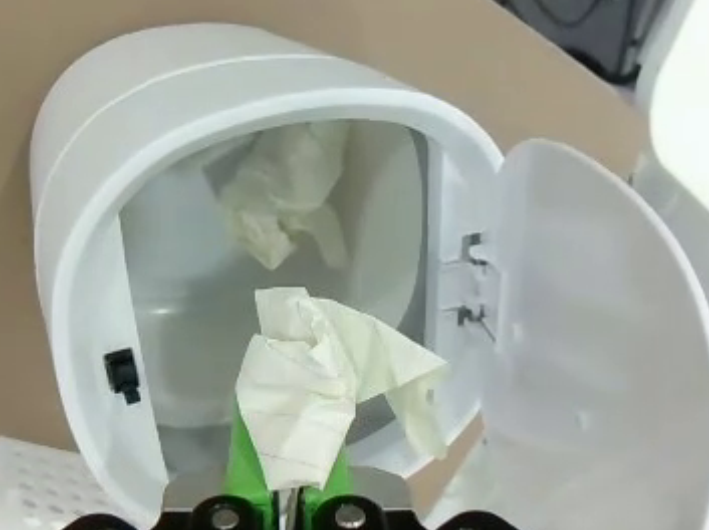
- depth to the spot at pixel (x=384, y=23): 30.9 cm
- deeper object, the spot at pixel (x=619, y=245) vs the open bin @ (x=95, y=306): The open bin @ (x=95, y=306)
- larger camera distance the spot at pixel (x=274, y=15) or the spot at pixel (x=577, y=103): The spot at pixel (x=577, y=103)
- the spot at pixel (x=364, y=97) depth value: 16.6 cm
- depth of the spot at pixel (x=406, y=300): 27.1 cm
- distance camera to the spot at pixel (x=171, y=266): 30.5 cm
